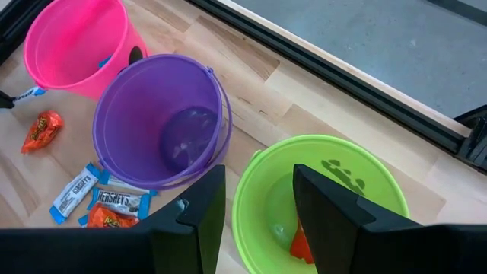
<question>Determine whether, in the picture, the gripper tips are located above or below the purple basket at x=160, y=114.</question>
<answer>Below.</answer>
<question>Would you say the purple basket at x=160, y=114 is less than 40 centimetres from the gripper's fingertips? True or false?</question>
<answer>True.</answer>
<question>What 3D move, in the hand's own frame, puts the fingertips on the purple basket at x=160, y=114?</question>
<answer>Left 12.8 centimetres, down 4.1 centimetres and forward 25.0 centimetres.</answer>
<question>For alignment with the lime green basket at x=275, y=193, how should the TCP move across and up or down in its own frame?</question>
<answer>Right 3.4 centimetres and down 13.0 centimetres.</answer>
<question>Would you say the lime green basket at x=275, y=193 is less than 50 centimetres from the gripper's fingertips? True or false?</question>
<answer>True.</answer>
